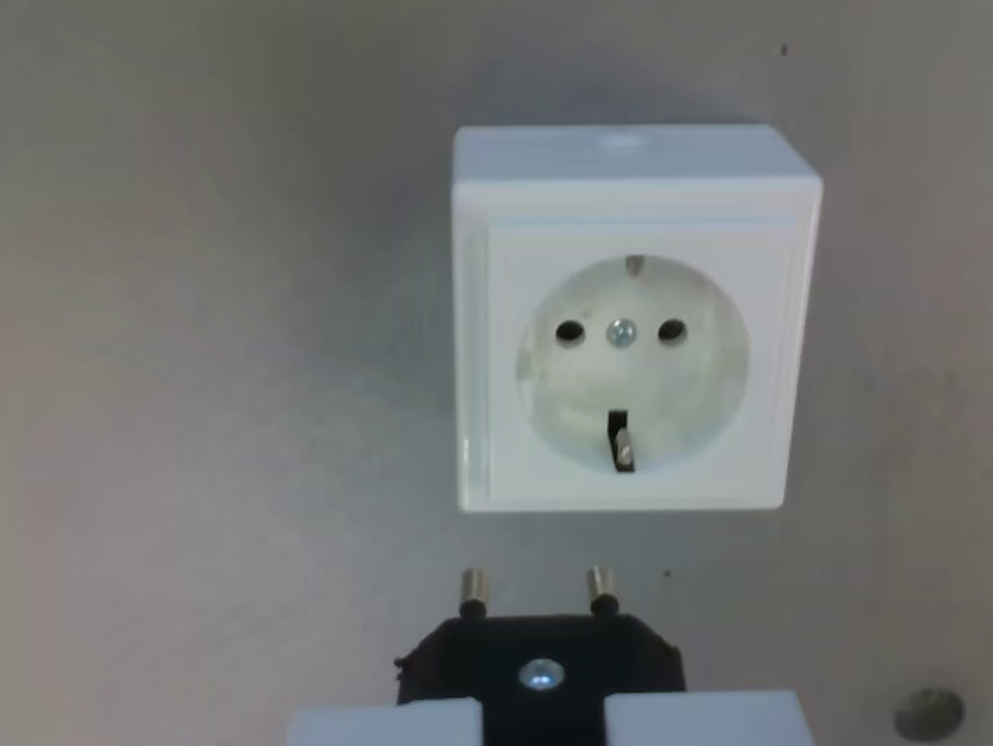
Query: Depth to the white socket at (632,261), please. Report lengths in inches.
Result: 7.2 in.
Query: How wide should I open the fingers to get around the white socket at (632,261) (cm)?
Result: 5.8 cm.
